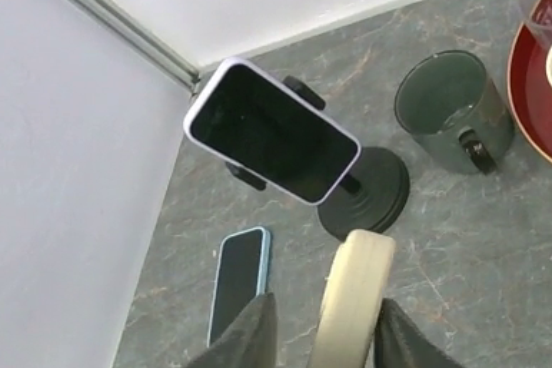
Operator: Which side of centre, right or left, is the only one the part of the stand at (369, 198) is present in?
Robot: Right
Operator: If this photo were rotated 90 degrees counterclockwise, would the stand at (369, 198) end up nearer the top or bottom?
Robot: Top
